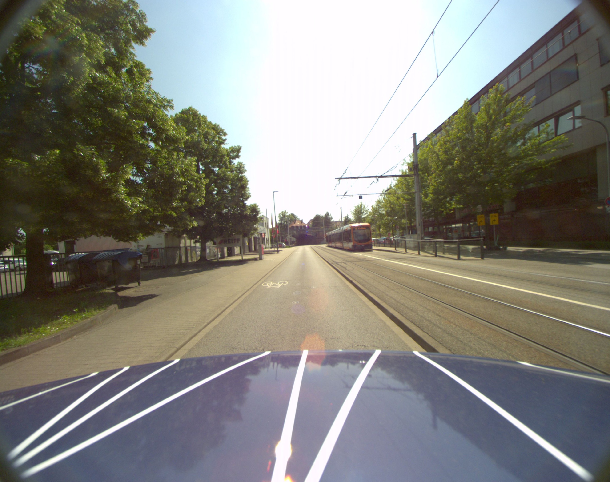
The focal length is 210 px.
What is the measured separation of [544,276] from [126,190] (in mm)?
12648

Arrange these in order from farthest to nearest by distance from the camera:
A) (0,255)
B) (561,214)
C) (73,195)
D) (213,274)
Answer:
(561,214) > (213,274) > (0,255) > (73,195)

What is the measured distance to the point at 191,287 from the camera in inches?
323

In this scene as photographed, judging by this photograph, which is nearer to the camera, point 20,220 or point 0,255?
point 20,220

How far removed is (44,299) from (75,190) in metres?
4.40

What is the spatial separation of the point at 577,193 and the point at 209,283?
28.2m

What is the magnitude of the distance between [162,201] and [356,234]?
21.1m

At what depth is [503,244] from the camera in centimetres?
2075

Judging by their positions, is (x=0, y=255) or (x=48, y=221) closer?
(x=48, y=221)

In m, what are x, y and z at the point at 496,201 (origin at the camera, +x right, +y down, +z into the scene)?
(13.77, -3.06, 15.48)

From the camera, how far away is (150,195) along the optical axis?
675cm

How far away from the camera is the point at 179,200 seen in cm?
750

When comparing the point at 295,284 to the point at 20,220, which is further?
the point at 295,284

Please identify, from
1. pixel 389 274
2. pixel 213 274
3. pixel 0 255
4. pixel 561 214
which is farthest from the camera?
pixel 561 214

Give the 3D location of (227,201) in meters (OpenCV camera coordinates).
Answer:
(-5.72, -3.06, 15.67)

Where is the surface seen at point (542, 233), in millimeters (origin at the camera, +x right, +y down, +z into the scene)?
(19850, -796, 18004)

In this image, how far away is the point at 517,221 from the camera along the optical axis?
65.8 ft

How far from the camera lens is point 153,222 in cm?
774

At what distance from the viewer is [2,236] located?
15.1ft

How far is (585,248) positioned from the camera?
14.7 meters

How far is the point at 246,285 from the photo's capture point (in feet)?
28.1

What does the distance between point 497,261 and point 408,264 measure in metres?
4.81

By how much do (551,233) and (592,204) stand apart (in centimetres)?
324
